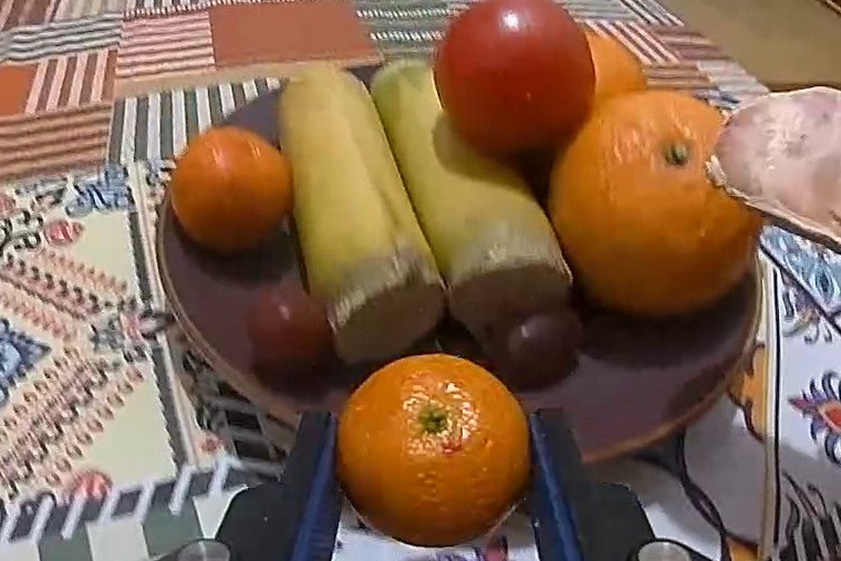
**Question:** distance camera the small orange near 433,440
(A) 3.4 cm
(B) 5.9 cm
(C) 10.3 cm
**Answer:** (C)

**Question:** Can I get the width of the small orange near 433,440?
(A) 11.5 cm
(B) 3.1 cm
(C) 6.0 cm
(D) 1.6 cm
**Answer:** (B)

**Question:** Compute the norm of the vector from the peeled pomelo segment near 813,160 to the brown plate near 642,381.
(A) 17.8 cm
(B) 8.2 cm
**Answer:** (B)

